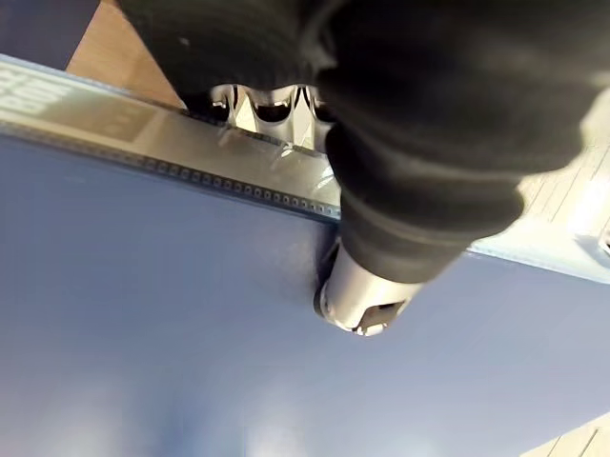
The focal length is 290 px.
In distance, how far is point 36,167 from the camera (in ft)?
0.240

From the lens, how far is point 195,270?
95mm

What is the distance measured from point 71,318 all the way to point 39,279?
0.058 ft

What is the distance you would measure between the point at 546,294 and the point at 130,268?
160mm

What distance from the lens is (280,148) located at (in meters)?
0.124

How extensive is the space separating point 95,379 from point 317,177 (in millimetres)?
126

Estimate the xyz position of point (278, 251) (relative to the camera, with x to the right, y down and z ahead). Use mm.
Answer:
(-12, 5, 96)

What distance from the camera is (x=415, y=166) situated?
5.3 centimetres

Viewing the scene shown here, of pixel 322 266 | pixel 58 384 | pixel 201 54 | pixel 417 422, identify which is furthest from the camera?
pixel 417 422

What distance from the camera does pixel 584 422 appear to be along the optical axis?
232mm

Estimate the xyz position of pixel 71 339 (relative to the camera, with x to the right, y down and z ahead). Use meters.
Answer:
(-0.089, 0.037, 0.106)

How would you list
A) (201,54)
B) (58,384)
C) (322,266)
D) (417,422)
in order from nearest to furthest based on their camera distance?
(201,54)
(322,266)
(58,384)
(417,422)

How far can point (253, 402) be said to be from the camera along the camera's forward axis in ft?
0.483

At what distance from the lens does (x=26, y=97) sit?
0.086 meters

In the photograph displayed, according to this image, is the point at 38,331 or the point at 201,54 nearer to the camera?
the point at 201,54

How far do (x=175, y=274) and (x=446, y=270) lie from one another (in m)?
0.095

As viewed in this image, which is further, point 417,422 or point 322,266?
point 417,422

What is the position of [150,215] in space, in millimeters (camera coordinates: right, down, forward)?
(-48, -6, 84)

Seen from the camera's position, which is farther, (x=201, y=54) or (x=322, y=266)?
(x=322, y=266)

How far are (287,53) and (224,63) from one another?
0.020 metres

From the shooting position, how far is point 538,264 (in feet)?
0.381

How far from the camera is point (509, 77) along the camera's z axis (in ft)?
0.133

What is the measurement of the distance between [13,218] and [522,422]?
0.311 m
